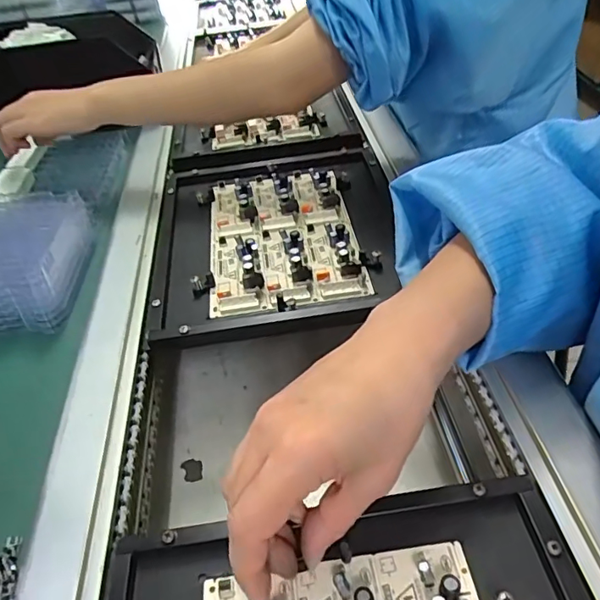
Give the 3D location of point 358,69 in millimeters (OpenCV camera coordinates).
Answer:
(52, -204, 451)

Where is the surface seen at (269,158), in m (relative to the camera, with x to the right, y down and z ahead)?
(-0.036, -0.163, 0.585)

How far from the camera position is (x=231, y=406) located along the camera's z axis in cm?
48.1

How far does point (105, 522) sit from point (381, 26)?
1.405 ft

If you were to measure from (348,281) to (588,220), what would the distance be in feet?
0.604

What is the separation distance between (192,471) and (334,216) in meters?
0.267

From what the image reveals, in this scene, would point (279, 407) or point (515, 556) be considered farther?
point (515, 556)

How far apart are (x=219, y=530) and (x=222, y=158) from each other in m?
0.432

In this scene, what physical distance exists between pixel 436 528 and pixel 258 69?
15.85 inches

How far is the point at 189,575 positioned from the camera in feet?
0.896

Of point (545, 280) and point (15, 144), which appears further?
point (15, 144)

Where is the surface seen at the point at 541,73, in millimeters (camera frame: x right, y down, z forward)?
(254, -238, 535)

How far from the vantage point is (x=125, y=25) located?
2.293 ft

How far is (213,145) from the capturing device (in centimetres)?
63.5

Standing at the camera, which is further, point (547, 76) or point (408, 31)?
point (547, 76)

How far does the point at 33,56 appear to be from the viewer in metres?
0.620

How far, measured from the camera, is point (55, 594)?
0.854ft

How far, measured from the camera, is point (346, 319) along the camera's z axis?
40.1cm

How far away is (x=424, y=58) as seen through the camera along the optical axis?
47.4 centimetres

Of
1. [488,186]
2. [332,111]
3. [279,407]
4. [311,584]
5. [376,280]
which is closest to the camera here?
[279,407]

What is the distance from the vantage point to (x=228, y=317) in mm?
408

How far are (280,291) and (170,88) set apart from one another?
24.0 cm

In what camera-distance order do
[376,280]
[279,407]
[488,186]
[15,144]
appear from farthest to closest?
1. [15,144]
2. [376,280]
3. [488,186]
4. [279,407]
